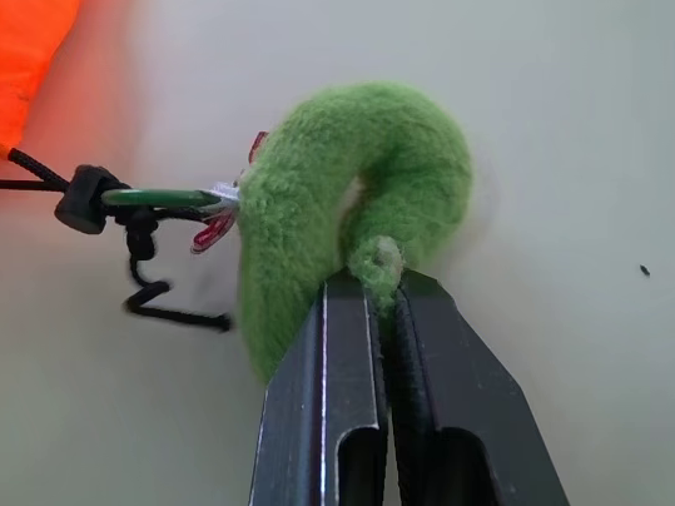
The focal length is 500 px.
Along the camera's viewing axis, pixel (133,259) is 11 cm out.
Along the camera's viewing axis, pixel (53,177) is 12 cm out.
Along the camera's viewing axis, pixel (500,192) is 12 cm out.
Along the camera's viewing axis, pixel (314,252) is 9 cm out.
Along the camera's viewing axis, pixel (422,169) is 10 cm out.
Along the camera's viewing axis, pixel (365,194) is 10 cm out.
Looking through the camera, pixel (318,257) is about 9 cm away.
